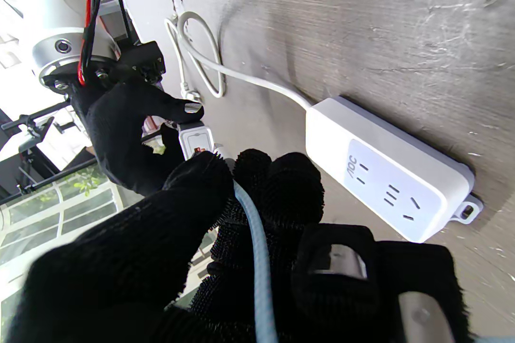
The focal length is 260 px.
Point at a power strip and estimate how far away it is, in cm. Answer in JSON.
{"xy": [407, 181], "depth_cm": 14.0}
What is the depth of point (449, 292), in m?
0.061
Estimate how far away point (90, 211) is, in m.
0.857
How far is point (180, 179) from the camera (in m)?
0.083
